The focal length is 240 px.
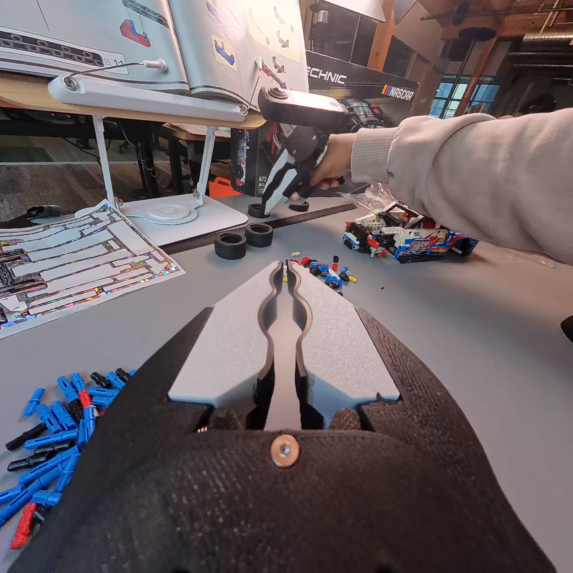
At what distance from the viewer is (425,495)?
44 millimetres

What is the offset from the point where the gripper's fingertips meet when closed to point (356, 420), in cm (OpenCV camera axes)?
(1.7, 4.7, -9.4)

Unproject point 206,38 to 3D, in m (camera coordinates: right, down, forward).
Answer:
(-0.093, -0.287, 0.279)

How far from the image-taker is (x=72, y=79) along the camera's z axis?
8.67 inches

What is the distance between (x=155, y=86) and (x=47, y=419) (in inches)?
12.76

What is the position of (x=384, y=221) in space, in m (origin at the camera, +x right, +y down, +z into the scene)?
(0.175, -0.115, 0.428)

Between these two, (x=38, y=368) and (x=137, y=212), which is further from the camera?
(x=137, y=212)

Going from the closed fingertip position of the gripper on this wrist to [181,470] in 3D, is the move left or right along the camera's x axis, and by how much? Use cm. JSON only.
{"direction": "left", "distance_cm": 2.1}

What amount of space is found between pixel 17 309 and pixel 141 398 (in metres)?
0.232

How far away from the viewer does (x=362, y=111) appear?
533 millimetres

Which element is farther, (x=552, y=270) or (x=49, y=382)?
(x=552, y=270)

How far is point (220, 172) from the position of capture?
99.45 inches

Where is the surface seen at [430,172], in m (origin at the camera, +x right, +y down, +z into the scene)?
(0.184, -0.146, 0.308)

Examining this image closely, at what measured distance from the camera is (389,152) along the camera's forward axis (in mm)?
326

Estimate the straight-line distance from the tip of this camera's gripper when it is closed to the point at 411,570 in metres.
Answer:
0.131

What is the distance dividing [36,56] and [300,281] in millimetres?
310

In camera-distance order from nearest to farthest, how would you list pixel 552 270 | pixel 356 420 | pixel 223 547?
pixel 223 547
pixel 356 420
pixel 552 270

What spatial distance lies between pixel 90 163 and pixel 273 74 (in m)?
3.586

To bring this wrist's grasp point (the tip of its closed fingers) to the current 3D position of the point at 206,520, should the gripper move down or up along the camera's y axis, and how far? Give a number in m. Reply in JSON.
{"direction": "down", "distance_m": 0.055}

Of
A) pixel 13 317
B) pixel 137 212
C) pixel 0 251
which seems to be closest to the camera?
pixel 13 317

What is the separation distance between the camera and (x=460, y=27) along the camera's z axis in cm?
451.3

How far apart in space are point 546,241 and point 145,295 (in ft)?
1.417

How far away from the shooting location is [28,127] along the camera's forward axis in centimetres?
102.8

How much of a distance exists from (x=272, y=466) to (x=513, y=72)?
809.4 cm

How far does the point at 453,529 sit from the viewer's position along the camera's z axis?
4.1 cm

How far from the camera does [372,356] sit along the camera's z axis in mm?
76

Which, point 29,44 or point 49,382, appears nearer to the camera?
point 49,382
